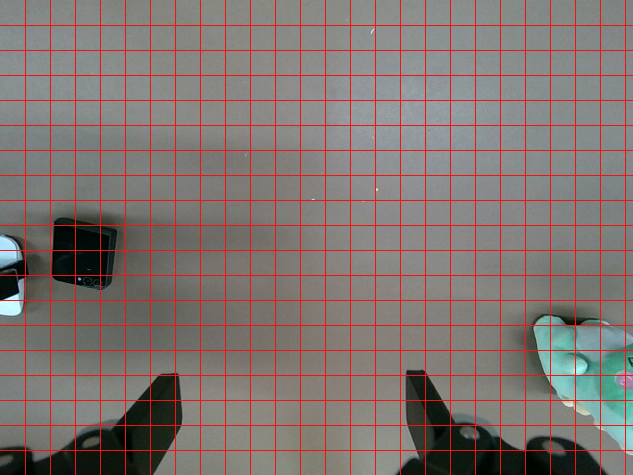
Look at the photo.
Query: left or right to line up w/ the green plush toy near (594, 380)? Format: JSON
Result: {"value": "right"}
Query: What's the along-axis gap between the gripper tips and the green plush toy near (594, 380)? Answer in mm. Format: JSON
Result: {"value_mm": 244}
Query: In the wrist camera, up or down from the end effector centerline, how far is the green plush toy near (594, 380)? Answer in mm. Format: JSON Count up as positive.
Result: {"up_mm": -128}
